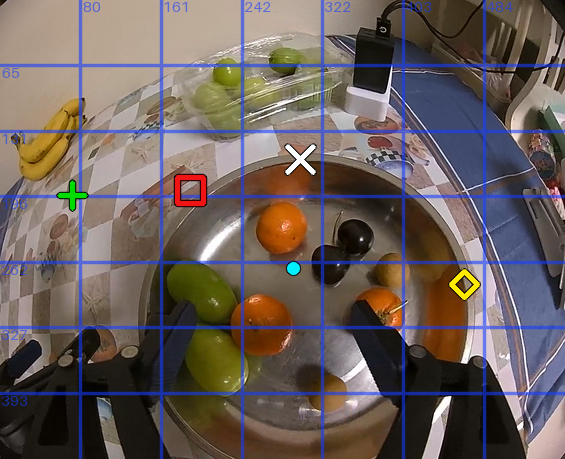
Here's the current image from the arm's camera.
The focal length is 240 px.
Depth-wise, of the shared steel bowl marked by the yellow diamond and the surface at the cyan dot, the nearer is the shared steel bowl marked by the yellow diamond.
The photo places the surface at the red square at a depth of 22.1 centimeters.
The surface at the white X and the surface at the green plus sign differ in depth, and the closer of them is the surface at the white X.
